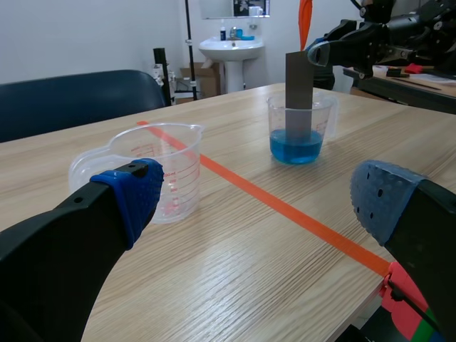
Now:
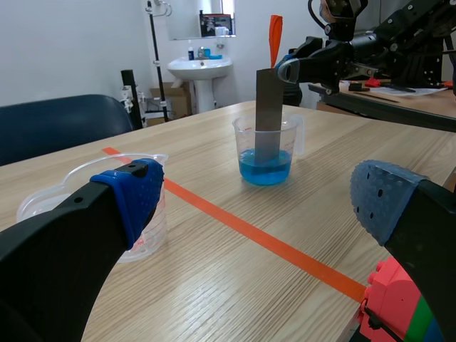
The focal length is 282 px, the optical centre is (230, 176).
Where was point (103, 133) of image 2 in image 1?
[137, 108]
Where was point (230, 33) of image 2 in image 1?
[264, 13]
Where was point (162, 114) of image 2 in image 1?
[191, 94]
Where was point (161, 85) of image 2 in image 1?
[192, 65]
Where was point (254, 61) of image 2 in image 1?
[288, 44]
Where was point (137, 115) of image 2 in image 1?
[167, 93]
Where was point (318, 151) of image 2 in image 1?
[350, 135]
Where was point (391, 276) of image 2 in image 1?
hidden
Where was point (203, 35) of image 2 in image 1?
[236, 14]
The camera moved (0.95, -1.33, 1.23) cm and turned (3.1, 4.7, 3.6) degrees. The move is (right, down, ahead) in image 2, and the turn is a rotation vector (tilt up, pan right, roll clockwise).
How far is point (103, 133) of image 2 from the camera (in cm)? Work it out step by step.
Match in image 1: (137, 108)
Lens distortion: small
With the camera's turn undone = (137, 108) rotated by (-3.1, -4.7, -3.6) degrees = (108, 129)
Disparity in x = 108 − 103 = 5 px, too small to triangulate
Estimated depth ≈ 69.2 cm
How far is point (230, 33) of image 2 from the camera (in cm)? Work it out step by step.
Match in image 1: (264, 13)
Lens distortion: small
With the camera's turn undone = (264, 13) rotated by (-3.1, -4.7, -3.6) degrees = (231, 32)
Disparity in x = 231 − 230 = 1 px, too small to triangulate
Estimated depth ≈ 225.9 cm
